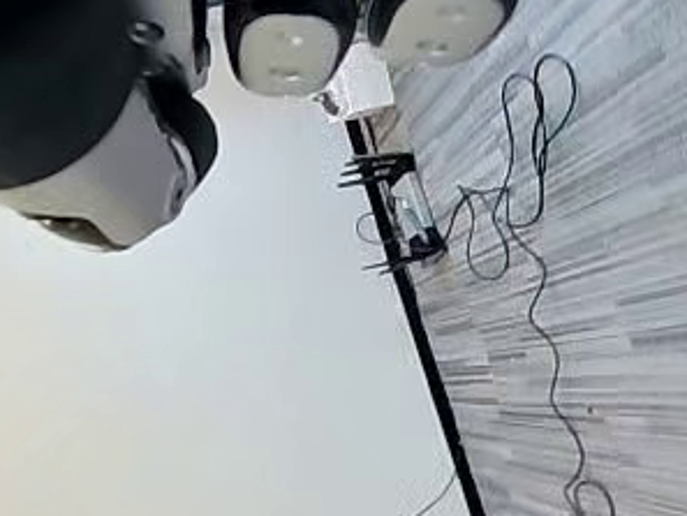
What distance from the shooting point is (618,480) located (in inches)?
65.60

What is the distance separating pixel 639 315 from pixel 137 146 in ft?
4.633

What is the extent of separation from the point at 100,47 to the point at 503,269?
181.9cm

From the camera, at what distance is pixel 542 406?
189.5 cm

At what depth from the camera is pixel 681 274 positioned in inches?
50.14

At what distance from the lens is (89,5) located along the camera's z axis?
0.273 ft

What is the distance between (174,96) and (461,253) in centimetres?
193.6

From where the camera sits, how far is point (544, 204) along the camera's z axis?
158.8 centimetres

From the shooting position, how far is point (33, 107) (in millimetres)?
90

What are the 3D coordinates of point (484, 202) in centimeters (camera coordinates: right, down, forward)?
(34.9, -14.6, 184.6)

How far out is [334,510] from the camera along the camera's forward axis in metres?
2.395

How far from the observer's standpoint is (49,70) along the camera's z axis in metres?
0.086

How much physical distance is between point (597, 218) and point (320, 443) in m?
1.309

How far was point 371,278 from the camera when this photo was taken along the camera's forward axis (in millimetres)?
2480

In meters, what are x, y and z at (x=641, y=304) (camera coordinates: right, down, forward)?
(0.532, 0.076, 1.397)

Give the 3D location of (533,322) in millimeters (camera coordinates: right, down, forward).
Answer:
(442, 147, 1800)
